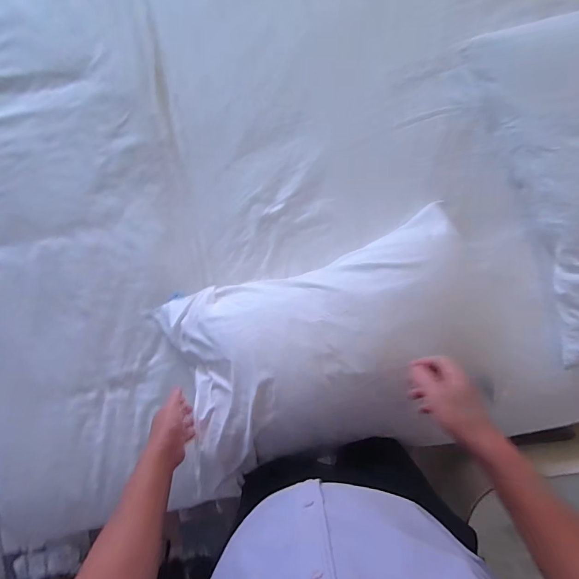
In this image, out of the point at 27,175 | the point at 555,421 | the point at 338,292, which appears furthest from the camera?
the point at 27,175

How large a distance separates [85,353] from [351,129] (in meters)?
0.845

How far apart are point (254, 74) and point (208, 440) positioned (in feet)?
2.872

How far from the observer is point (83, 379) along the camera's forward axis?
34.67 inches

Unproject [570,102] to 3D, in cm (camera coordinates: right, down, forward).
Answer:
(57.5, -38.2, 74.5)

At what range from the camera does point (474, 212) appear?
0.904m

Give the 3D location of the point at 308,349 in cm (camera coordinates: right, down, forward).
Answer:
(3.3, 10.4, 62.9)

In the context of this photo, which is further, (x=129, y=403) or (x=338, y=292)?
(x=129, y=403)

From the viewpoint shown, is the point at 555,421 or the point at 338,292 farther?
the point at 555,421

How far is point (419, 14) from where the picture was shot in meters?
0.924

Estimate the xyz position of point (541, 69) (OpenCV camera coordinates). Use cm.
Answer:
(52.9, -46.0, 76.5)

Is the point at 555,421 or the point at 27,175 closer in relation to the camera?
the point at 555,421

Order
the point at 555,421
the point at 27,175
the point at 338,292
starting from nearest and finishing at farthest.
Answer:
the point at 338,292 → the point at 555,421 → the point at 27,175

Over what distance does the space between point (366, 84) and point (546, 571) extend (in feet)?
3.145

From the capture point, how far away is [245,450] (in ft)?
2.202

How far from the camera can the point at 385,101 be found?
0.891 meters

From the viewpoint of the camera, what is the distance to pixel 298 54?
3.053 ft

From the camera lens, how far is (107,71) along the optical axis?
944 mm

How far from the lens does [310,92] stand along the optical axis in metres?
0.911

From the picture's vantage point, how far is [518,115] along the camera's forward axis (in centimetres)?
81.3

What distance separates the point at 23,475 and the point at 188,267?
602 mm

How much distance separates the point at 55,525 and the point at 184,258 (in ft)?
2.166

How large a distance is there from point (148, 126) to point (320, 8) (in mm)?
537
